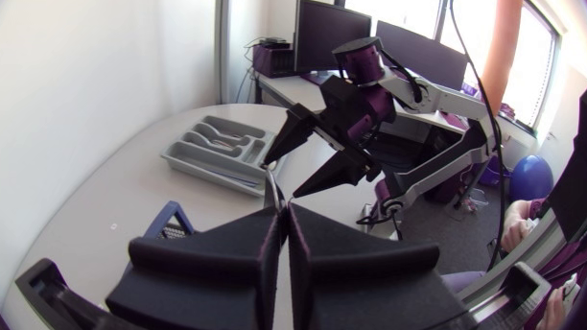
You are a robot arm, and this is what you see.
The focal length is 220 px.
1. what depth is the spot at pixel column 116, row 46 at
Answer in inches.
19.2 in
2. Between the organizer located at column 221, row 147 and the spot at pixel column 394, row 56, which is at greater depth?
the spot at pixel column 394, row 56
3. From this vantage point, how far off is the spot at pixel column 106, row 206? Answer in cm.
45.2 cm
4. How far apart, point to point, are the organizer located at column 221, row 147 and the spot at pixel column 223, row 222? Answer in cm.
28.4 cm
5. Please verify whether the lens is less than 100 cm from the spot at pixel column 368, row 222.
yes
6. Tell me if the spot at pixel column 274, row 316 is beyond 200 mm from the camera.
yes
